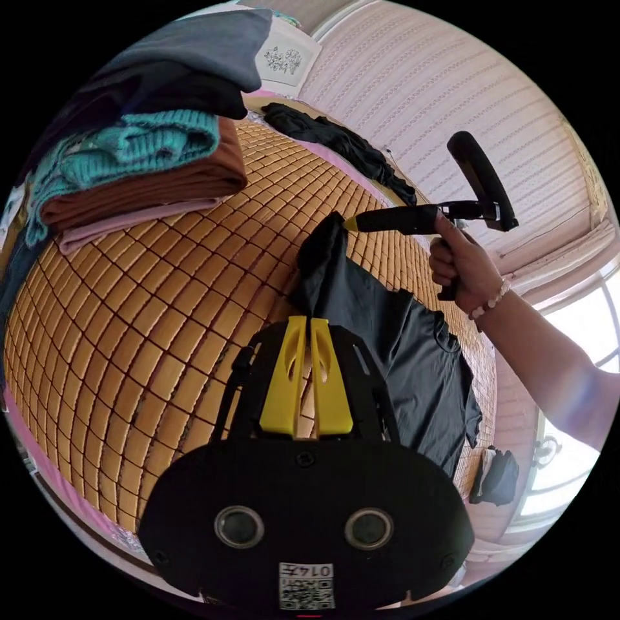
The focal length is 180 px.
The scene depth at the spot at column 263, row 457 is 2 in.
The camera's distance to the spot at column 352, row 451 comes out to 2 in.
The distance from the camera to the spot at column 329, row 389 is 3 in.
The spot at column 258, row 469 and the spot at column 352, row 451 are 1 in apart.
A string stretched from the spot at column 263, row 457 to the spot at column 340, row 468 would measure 1 in.
